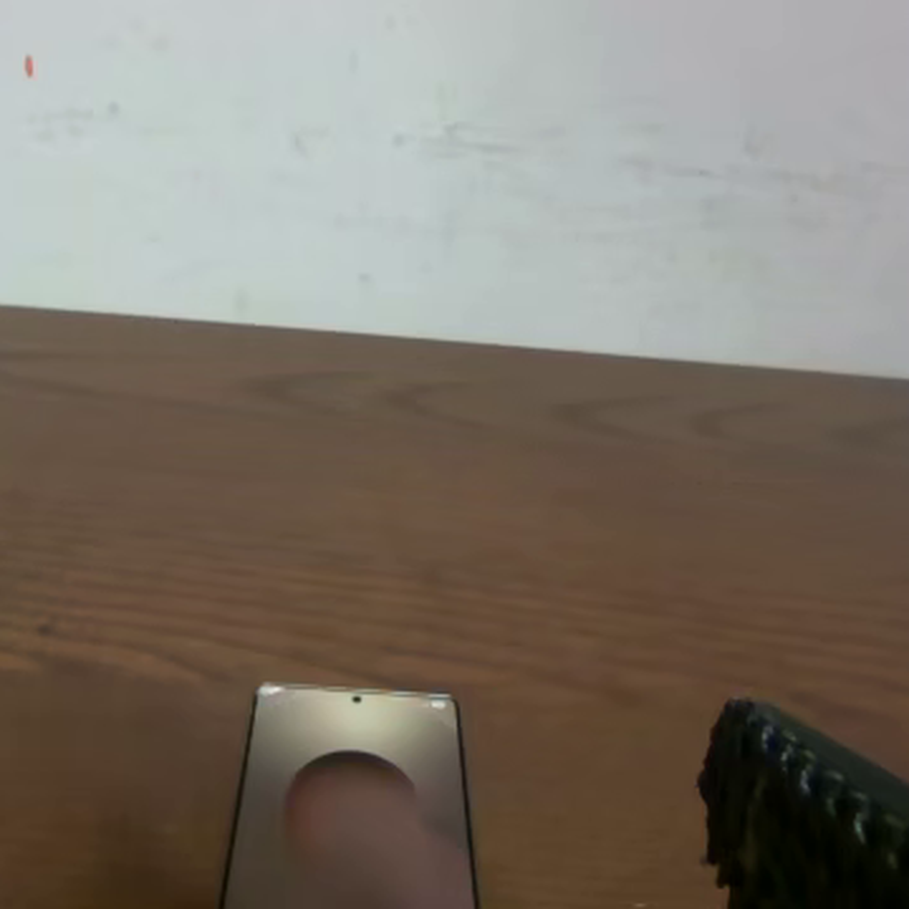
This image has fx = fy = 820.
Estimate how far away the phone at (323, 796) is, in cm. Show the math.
Actual size ≈ 7.8 cm
Endpoints: (238, 796), (465, 796)
Size in the image = 465 − 238 = 227 px
Distance = focal length × actual size ÷ size in the image = 820 × 7.8 ÷ 227 = 28.2 cm
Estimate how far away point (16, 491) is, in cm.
41.7
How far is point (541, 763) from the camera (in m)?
0.30
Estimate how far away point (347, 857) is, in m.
0.26
